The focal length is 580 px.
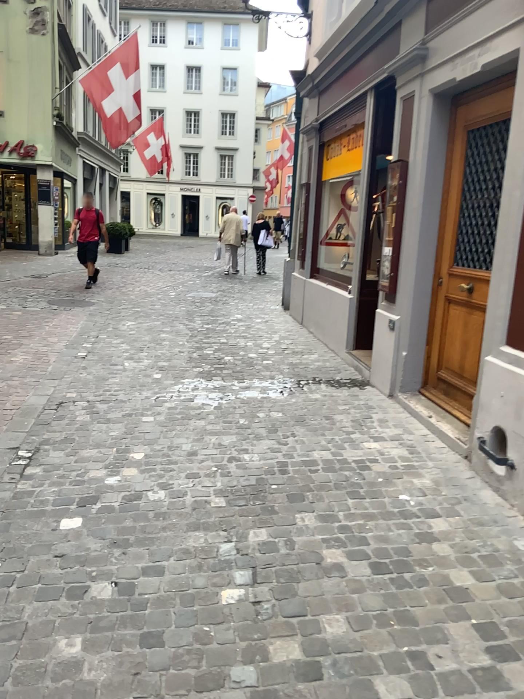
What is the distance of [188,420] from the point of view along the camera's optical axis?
4.03 meters

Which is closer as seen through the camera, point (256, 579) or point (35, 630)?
point (35, 630)

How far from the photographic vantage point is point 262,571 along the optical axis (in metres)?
2.37

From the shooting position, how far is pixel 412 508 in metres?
2.89

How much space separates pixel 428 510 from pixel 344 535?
0.51 metres

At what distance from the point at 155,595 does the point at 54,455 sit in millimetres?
1497

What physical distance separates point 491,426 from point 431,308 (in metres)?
1.38

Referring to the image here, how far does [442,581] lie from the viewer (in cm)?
232

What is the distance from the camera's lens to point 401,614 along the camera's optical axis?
2.12 m

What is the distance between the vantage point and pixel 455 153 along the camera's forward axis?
413 cm

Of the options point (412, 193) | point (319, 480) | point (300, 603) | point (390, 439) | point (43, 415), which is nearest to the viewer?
point (300, 603)

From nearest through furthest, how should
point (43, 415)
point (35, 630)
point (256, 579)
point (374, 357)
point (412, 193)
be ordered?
point (35, 630), point (256, 579), point (43, 415), point (412, 193), point (374, 357)

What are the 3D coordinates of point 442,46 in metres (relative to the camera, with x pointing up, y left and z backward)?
(1.96, -1.21, -3.86)

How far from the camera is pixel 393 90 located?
4.76 metres

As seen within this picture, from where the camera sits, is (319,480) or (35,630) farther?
(319,480)

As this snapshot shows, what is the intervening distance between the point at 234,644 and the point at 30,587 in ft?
2.81

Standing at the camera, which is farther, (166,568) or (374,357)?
(374,357)

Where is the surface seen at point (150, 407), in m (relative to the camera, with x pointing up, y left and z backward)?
(-0.48, 0.82, -4.27)

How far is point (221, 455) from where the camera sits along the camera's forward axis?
3488 mm

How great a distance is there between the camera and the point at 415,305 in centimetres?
444

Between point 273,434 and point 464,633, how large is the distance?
196 centimetres

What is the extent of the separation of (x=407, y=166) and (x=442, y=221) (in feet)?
1.74

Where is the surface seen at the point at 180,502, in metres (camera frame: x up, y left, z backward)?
(-0.81, 0.41, -2.92)
